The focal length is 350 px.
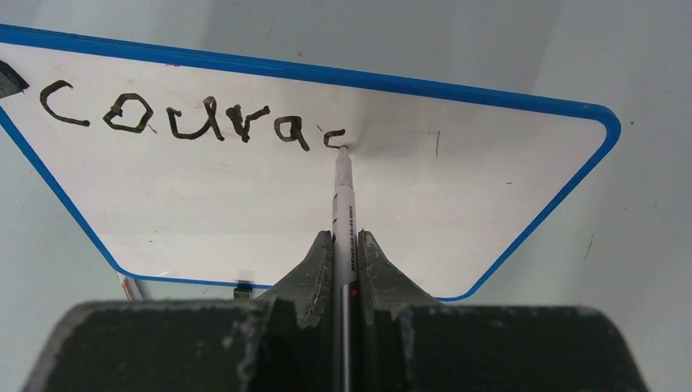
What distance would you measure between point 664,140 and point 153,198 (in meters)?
0.462

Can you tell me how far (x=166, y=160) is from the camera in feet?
0.620

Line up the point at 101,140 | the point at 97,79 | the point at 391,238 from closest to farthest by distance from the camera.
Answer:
the point at 97,79 < the point at 101,140 < the point at 391,238

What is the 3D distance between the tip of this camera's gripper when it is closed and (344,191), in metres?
0.020

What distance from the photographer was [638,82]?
346 millimetres

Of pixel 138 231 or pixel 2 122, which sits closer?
pixel 2 122

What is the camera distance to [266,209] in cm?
21.7

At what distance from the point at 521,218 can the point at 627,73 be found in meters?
0.251

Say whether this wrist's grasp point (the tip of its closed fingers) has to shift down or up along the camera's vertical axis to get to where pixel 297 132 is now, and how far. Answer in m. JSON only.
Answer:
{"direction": "up", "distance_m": 0.049}

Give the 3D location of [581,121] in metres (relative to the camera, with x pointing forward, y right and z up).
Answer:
(0.160, 0.107, 0.035)

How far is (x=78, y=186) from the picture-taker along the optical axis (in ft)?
0.677

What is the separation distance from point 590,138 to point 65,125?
25.6 cm

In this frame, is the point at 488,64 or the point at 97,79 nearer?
the point at 97,79

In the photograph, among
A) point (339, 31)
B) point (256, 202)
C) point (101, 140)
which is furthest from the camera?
point (339, 31)

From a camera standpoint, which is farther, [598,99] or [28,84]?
[598,99]

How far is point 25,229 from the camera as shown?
305mm

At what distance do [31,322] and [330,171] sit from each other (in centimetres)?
31.8

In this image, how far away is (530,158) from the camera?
180 mm

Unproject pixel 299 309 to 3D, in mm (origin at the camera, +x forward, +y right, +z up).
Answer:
(72, -10, -23)

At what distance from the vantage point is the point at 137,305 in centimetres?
3.5

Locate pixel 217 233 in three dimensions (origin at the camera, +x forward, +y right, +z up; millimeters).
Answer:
(237, -89, -24)

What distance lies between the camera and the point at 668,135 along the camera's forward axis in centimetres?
35.0

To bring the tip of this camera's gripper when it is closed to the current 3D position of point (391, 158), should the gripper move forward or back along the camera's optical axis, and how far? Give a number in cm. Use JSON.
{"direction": "forward", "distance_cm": 3.4}

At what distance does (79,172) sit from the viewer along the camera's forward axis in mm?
197

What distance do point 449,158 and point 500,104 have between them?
0.038 m

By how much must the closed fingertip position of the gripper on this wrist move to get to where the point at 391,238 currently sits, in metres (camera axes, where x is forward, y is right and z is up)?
(0.087, 0.029, -0.010)

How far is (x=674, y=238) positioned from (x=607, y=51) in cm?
20.0
